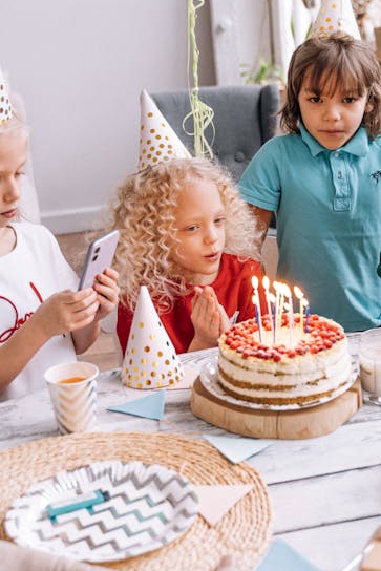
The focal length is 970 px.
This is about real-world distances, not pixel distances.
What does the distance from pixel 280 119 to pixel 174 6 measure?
2.37 metres

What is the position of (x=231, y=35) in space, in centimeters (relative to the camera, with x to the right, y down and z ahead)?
(19, -113, 439)

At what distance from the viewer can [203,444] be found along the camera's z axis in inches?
54.2

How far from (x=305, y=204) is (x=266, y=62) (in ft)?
7.22

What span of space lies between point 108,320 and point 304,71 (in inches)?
55.0

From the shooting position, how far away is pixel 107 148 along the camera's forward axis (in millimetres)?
4769

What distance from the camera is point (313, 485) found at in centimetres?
125

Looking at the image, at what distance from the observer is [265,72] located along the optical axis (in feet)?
14.5

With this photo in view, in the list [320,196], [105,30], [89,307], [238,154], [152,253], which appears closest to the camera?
[89,307]

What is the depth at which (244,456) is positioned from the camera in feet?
4.35

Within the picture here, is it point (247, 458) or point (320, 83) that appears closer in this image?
point (247, 458)

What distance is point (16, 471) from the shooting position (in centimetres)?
134

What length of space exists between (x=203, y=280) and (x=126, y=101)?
2.90m

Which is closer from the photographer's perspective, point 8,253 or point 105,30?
point 8,253

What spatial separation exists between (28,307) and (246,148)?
5.59 ft

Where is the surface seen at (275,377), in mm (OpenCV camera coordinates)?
(123, 132, 1393)

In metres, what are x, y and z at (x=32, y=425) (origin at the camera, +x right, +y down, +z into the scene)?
(-0.24, 0.21, 1.49)

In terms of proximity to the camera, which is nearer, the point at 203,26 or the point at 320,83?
the point at 320,83

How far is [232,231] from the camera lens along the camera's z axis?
2.10 m

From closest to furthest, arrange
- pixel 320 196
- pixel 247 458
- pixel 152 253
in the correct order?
pixel 247 458, pixel 152 253, pixel 320 196

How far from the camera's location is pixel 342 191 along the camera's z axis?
2.37 meters

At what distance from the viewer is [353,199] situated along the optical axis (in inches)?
93.5

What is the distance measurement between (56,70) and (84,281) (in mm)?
3235
